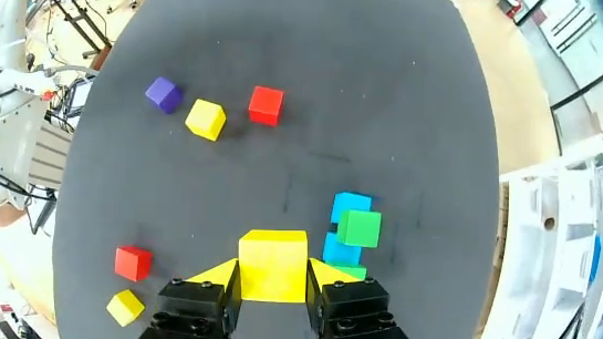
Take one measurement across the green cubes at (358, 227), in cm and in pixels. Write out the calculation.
True size ≈ 3.0 cm
Edges: (356, 247), (361, 210)
Size in pixels = sqrt((361 - 356)^2 + (247 - 210)^2) = 37 px
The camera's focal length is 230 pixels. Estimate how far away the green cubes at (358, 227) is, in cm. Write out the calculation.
Depth = focal length * true size / size in pixels = 230 * 3.0 / 37 = 18.6 cm
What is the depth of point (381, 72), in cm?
27.4
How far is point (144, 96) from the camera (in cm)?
25.8
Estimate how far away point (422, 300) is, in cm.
22.5
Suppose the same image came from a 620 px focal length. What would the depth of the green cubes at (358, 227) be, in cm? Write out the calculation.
Depth = focal length * true size / size in pixels = 620 * 3.0 / 37 = 50.3 cm
